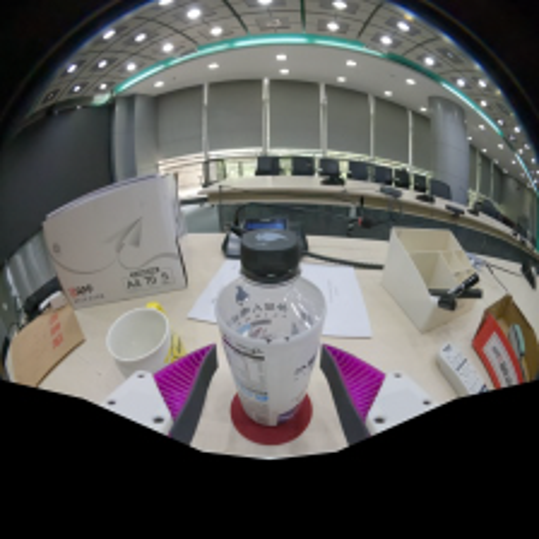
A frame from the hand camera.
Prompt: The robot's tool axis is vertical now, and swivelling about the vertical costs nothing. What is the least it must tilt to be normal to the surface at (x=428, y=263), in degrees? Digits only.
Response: 89

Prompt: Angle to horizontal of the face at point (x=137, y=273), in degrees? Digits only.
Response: 88

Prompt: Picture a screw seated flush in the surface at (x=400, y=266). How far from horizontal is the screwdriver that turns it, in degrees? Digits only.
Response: 0

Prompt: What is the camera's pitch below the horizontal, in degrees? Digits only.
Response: 31

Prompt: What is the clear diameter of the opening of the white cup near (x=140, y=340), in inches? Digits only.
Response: 3.0

